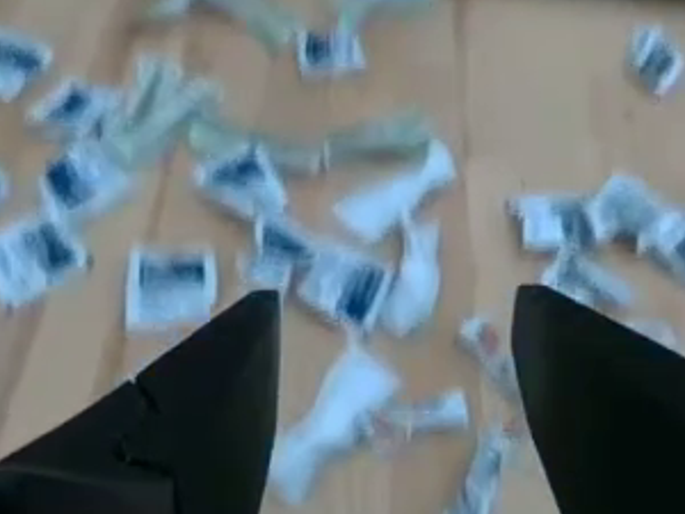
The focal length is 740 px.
### Would nudging the camera rightward bring the white printed sachet at <170, 272> closer to the middle of the view?
no

### If the hand sits mid-frame, which side of it, right or left, has less room to spare because of the white printed sachet at <170, 272>?
left

